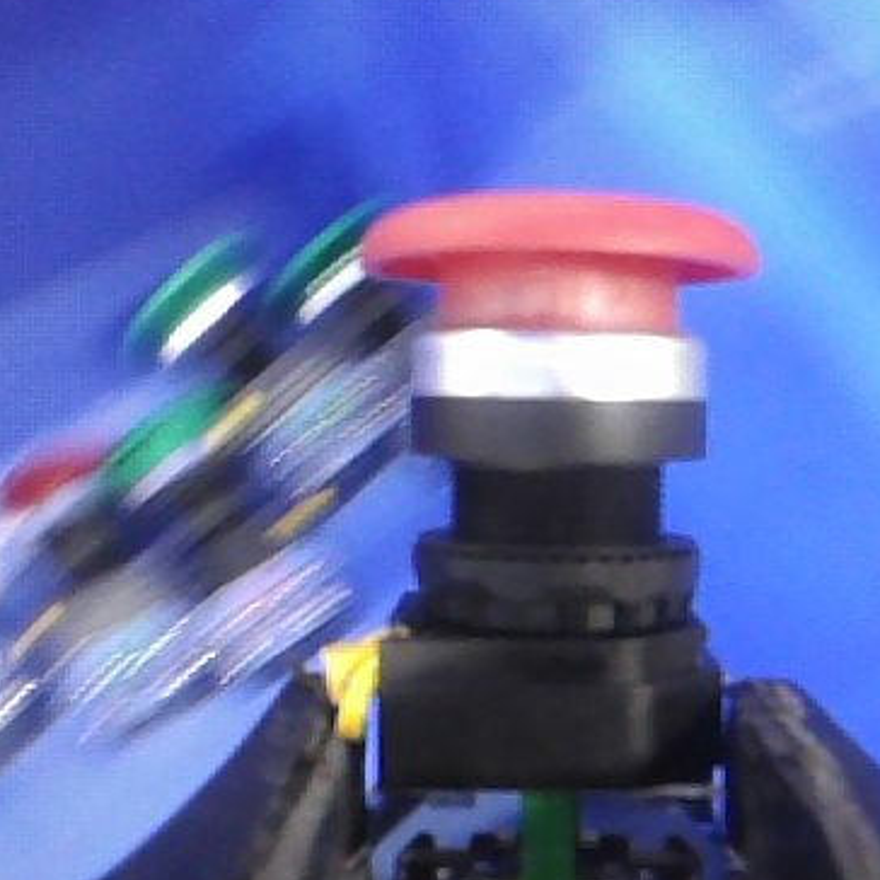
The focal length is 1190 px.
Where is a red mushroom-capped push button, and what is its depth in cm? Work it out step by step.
Position in the image: (588, 264)
Endpoints: (363, 254), (754, 268)
Size in pixels = √((754 - 363)² + (268 - 254)²) = 391 px
Physical size ≈ 3.7 cm
Distance = focal length × physical size / size in pixels = 1190 × 3.7 / 391 = 11.3 cm
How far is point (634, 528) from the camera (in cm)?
11.1
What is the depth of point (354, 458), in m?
0.34
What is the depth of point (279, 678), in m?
0.33
